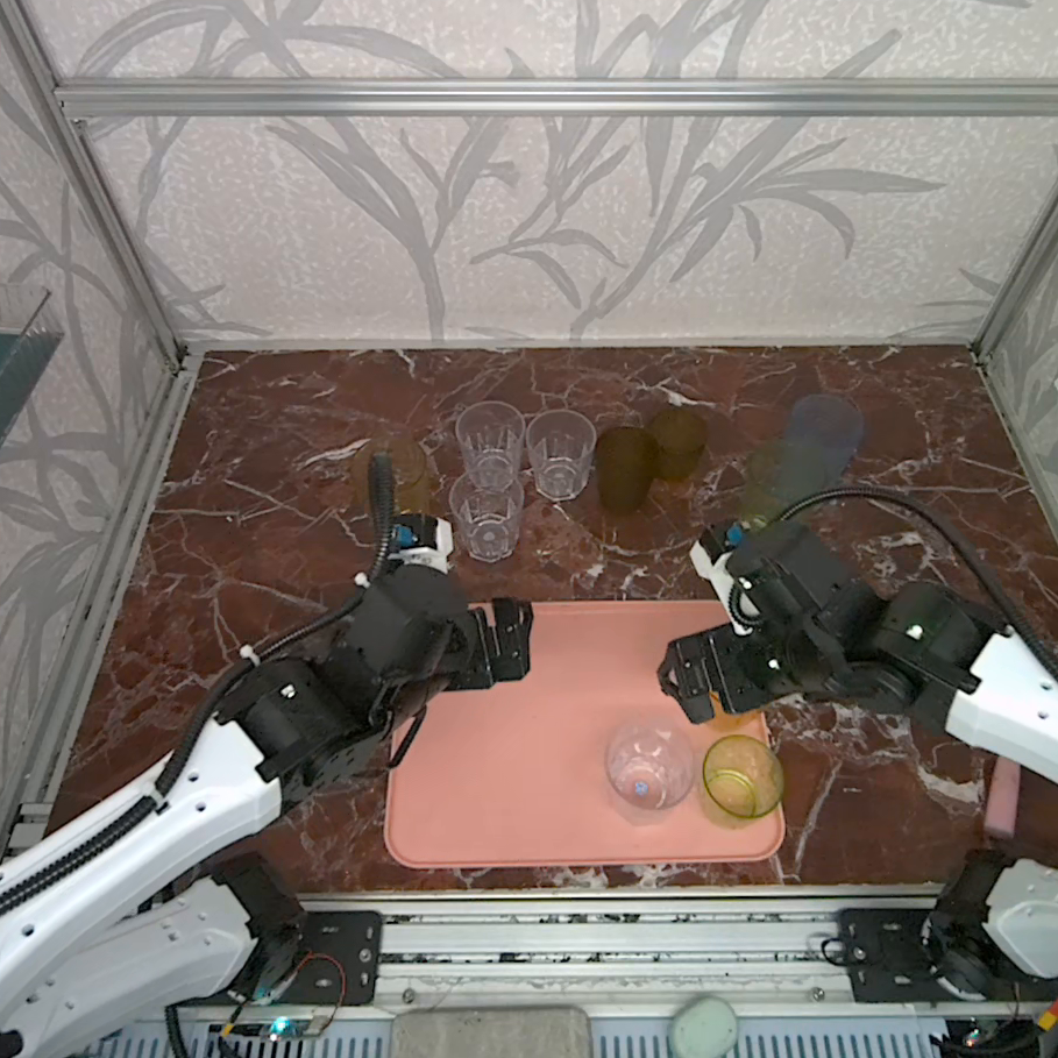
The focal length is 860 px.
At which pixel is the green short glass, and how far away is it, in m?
(743, 778), 0.844 m
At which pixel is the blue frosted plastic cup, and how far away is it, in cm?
(823, 434), 100.7 cm
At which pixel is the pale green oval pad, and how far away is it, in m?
(704, 1030), 0.698 m
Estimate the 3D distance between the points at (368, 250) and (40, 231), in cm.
38.5
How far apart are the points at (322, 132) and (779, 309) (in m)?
0.671
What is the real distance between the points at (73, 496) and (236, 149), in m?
0.466
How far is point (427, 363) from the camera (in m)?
1.224
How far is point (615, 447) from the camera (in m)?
1.023
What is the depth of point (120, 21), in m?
0.918
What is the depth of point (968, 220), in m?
1.132
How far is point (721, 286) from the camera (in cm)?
122.0
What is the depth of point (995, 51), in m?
0.959
